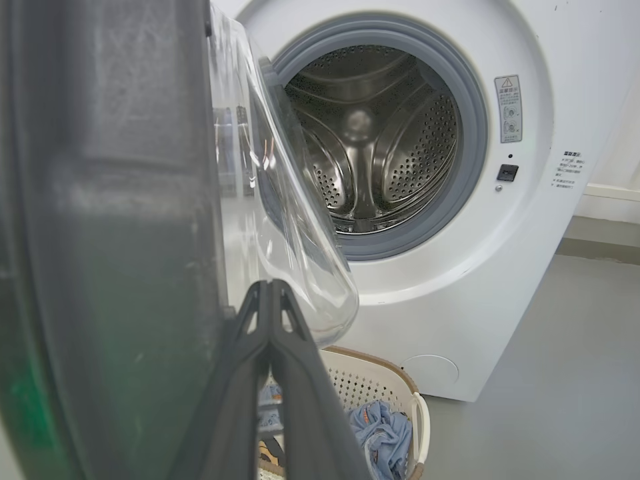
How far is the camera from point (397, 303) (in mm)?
557

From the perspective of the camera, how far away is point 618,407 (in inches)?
27.89

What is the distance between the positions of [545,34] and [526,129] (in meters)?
0.105

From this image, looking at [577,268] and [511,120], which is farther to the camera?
[577,268]

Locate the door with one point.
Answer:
(107, 234)

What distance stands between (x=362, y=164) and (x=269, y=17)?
462mm

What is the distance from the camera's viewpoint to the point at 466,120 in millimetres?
431

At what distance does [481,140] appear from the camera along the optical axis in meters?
0.442

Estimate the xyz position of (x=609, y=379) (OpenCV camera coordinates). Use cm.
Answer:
(63.4, 30.5, 77.7)

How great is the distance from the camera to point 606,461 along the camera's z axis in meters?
0.602

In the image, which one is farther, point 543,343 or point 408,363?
point 543,343

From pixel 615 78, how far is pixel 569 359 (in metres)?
0.679

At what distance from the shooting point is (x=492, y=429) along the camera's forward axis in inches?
24.98

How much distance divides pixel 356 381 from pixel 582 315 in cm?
75.7

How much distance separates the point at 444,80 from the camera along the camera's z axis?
41.6 centimetres

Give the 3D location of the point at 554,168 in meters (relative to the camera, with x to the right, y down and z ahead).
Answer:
(0.288, -0.088, 0.434)

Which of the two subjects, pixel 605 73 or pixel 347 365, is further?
pixel 347 365

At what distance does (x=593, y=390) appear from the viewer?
2.441 ft
